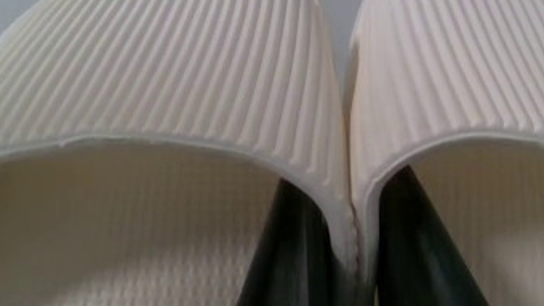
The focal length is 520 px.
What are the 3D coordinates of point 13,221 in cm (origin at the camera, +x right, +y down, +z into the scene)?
(-6.1, 1.6, 12.5)

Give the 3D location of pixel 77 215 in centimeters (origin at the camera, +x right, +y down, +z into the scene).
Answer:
(-4.7, 1.5, 12.8)

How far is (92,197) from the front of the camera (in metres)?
0.13

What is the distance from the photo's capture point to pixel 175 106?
0.10 m

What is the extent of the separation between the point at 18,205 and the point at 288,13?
7.9 cm

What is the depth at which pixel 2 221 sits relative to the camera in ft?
0.41

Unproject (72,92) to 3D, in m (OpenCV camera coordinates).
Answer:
(-0.037, -0.011, 0.101)

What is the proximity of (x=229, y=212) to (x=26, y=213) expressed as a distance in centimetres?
4.8

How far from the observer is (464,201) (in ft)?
0.41

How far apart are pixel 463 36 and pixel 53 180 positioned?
10.1 cm

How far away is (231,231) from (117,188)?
0.101 ft

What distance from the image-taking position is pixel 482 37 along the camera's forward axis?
0.11 meters

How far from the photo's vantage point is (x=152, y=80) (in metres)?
0.10

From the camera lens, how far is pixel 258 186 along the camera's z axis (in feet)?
0.42

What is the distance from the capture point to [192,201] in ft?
0.42

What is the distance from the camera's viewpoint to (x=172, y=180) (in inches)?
5.17
